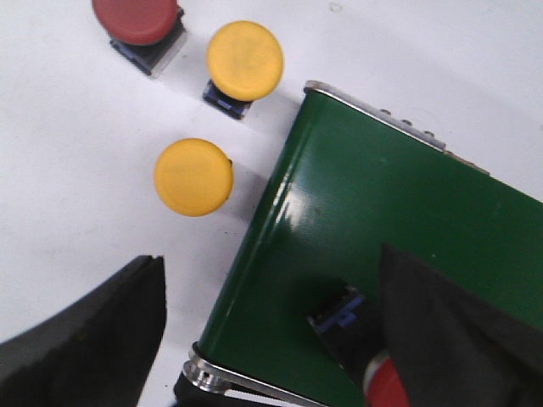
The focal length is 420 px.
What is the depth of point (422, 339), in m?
0.094
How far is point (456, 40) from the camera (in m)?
0.302
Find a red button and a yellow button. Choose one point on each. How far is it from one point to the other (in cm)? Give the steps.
Red button: pixel (134, 21), depth ≈ 19.5 cm
Yellow button: pixel (243, 51), depth ≈ 20.4 cm
Offset across the image ≈ 5.1 cm
Depth offset = 20.4 - 19.5 = 0.9 cm
Straight-line distance = √(offset across the image² + depth offset²) = √(5.1² + 0.9²) = 5.2 cm
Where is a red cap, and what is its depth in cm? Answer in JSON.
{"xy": [385, 392], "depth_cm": 14.9}
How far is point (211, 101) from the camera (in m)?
0.257
